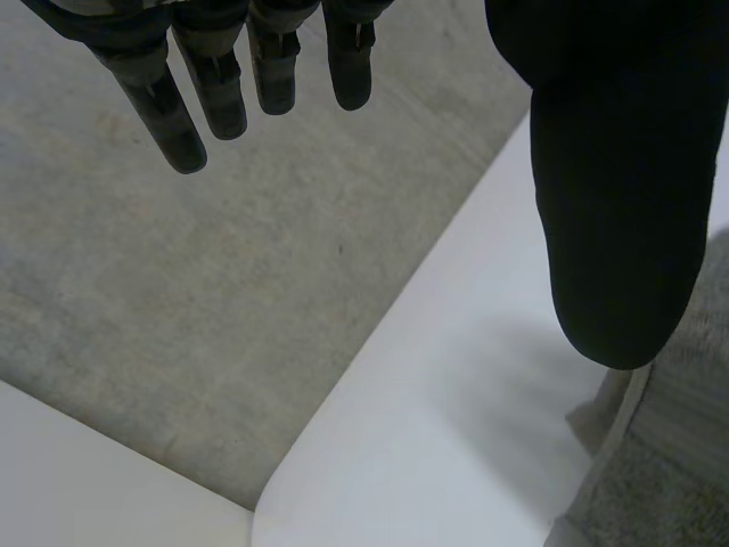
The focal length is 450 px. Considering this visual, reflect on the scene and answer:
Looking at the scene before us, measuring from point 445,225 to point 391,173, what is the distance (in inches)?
4.02

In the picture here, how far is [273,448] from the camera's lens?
1.994 ft

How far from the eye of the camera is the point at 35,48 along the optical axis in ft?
1.61

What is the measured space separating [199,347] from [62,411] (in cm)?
18.2

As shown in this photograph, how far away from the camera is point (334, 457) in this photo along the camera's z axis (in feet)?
1.58

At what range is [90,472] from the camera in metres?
0.48

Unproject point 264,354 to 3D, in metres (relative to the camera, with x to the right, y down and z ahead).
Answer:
(-0.133, 0.103, 0.591)

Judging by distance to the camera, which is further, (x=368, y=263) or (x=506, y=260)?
(x=368, y=263)

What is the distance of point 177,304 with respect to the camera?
56.0cm

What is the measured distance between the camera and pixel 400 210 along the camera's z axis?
600 mm

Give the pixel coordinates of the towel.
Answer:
[666,456]

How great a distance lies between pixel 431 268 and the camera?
1.886 ft

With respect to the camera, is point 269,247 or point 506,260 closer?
point 506,260

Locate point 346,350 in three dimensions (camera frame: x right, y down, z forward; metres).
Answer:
(-0.026, 0.100, 0.610)

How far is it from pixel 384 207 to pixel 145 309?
1.080ft

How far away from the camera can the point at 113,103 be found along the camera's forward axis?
514 mm

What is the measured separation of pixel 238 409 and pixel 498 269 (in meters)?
0.38

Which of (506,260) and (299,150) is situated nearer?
(506,260)
